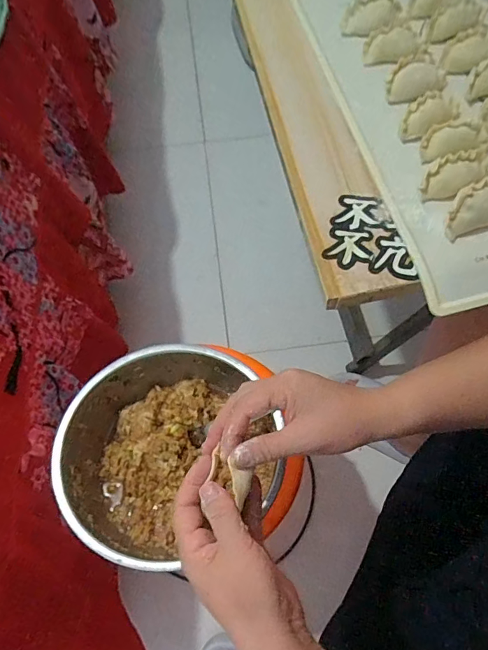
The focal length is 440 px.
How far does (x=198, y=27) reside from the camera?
143.6 cm

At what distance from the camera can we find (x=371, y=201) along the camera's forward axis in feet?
1.23

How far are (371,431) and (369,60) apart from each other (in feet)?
1.14

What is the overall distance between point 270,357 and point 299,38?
1.781 feet

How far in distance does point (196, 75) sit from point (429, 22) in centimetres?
109.0

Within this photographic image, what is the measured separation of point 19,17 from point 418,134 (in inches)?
27.53

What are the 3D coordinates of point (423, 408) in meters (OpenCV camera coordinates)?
(0.130, 0.063, 0.298)

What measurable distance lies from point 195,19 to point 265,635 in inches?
62.52

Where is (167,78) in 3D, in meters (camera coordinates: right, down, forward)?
(-0.205, -0.675, 1.481)

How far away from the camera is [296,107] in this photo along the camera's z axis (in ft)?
1.43

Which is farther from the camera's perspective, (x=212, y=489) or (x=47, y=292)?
(x=47, y=292)

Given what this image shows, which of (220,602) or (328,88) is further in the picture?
(328,88)

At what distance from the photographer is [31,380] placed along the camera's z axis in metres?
0.57

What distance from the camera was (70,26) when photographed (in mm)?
1031

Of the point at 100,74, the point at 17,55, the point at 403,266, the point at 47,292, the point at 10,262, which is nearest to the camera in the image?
the point at 403,266

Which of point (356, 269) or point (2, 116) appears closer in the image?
point (356, 269)

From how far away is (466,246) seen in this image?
0.34m

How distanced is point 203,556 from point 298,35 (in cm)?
47.6

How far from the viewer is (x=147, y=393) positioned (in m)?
0.52

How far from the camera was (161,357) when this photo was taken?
0.50m

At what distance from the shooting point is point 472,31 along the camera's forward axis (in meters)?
0.43

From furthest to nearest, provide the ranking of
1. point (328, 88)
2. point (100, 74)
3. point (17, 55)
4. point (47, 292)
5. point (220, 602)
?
point (100, 74) > point (17, 55) > point (47, 292) > point (328, 88) > point (220, 602)

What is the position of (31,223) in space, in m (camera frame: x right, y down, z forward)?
(-0.284, -0.123, 0.673)
